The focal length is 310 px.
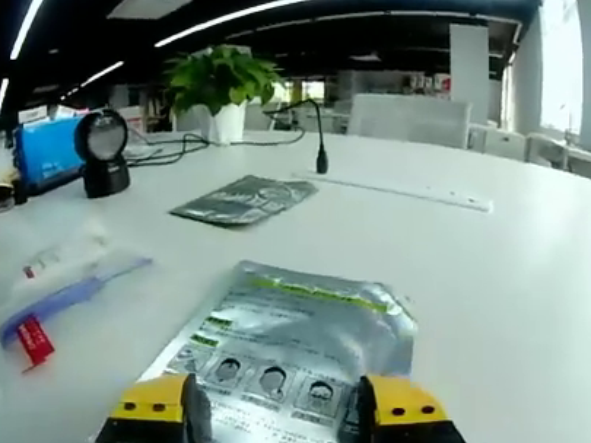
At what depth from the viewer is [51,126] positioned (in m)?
0.56

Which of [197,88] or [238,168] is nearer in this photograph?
[238,168]

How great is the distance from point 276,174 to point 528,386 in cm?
43.6

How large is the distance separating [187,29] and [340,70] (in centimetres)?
292.2

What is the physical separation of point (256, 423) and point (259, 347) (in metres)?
0.04

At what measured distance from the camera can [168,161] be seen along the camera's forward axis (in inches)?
25.89

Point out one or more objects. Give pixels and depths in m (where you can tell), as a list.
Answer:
- blue box [45,150]: 0.556 m
- white table [565,295]
- gooseneck microphone [318,137]
- red tag [35,341]: 0.115 m
- black scanner [104,152]: 0.404 m
- silver foil pouch [295,353]: 0.134 m

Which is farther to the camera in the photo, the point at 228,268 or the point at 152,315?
the point at 228,268

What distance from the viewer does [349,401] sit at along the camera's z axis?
0.353 feet

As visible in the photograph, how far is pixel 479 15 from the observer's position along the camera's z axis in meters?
3.40

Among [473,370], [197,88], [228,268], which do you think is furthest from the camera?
[197,88]

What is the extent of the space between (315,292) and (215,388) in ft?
0.27

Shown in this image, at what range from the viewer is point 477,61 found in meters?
4.01

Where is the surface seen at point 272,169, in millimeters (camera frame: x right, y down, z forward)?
(-39, -88, 519)

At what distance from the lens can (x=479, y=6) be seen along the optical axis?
10.235ft

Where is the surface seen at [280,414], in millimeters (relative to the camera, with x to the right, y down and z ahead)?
(-5, 75, 103)

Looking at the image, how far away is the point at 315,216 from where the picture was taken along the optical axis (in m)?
0.32

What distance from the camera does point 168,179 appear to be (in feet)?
1.59
